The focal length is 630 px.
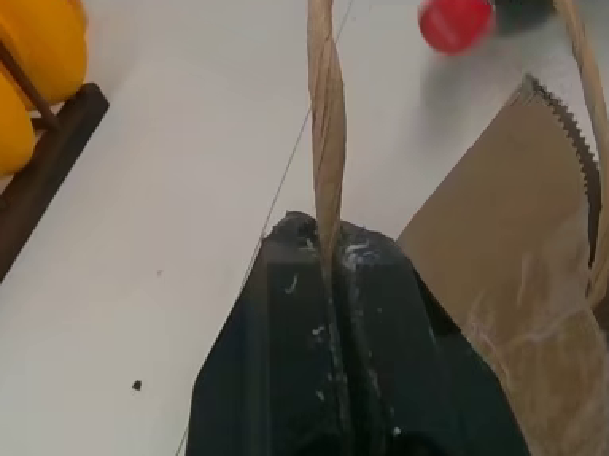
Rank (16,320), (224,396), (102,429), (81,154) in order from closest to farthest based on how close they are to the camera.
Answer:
1. (224,396)
2. (102,429)
3. (16,320)
4. (81,154)

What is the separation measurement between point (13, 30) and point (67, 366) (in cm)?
19.4

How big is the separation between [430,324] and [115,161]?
393mm

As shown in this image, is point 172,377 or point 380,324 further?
point 172,377

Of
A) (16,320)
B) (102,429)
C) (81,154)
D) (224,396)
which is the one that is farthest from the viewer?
(81,154)

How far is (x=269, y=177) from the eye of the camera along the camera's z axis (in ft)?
1.22

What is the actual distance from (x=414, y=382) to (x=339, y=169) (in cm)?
3.5

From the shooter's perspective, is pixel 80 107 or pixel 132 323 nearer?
pixel 132 323

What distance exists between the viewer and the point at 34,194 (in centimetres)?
38.1

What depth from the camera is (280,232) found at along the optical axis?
0.08 metres

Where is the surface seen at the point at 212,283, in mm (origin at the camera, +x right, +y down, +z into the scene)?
(-49, 29, 333)

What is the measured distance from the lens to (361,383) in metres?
0.06

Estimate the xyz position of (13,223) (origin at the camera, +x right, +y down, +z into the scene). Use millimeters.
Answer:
(-177, -3, 371)

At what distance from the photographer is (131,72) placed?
491mm

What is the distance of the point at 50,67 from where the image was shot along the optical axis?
37.4cm

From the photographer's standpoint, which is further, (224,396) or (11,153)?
(11,153)

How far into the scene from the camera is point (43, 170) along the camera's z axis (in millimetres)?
385

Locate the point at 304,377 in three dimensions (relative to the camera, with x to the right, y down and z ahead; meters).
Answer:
(0.000, 0.015, 0.063)

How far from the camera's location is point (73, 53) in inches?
14.82

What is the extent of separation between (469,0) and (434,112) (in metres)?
0.07

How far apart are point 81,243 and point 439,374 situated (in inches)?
14.01

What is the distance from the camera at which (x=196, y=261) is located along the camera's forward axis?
0.35 m
